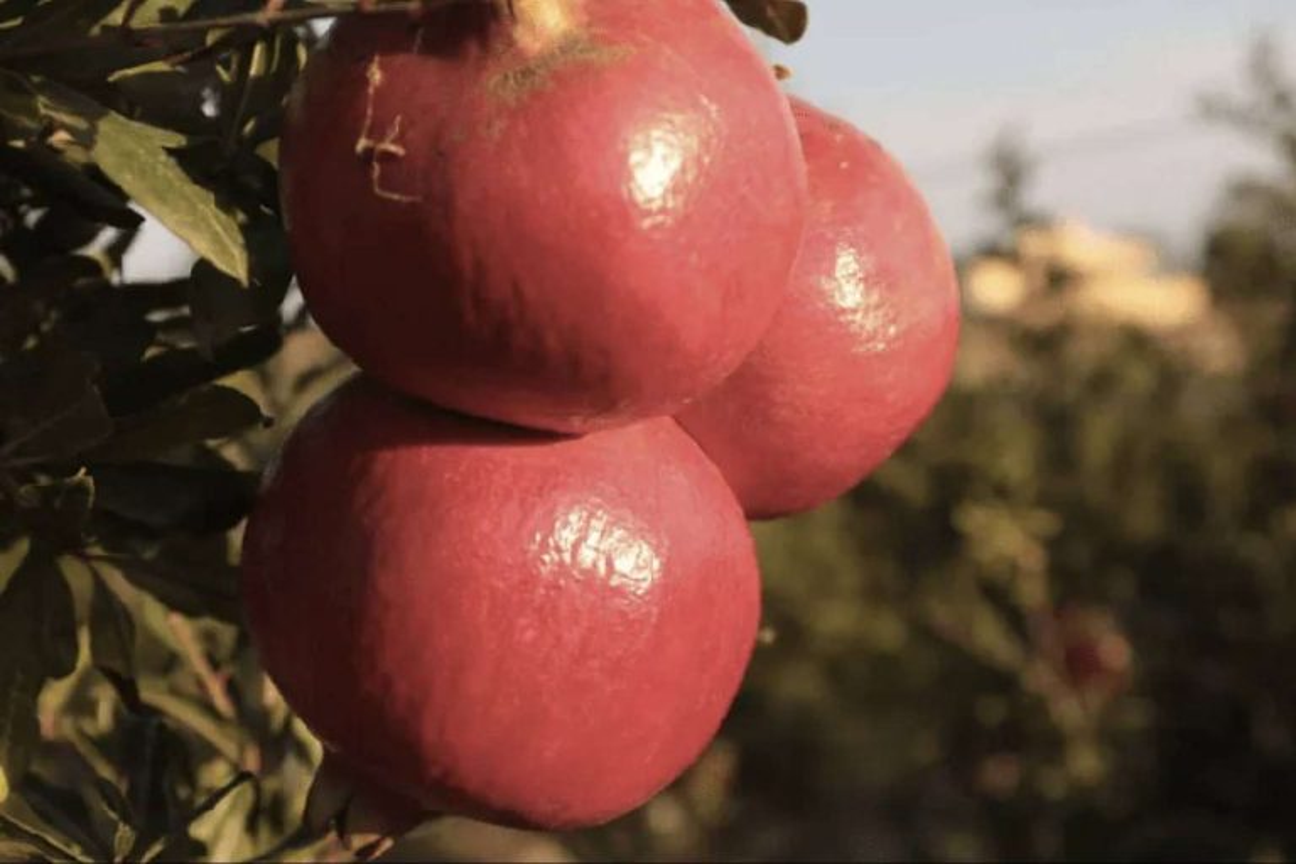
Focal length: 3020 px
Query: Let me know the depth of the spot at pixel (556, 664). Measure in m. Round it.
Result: 0.57 metres.
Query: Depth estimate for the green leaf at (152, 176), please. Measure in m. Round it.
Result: 0.57 metres.
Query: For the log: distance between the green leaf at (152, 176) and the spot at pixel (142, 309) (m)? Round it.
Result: 0.10 metres.
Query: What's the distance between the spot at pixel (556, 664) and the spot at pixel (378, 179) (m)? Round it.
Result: 0.10 metres.
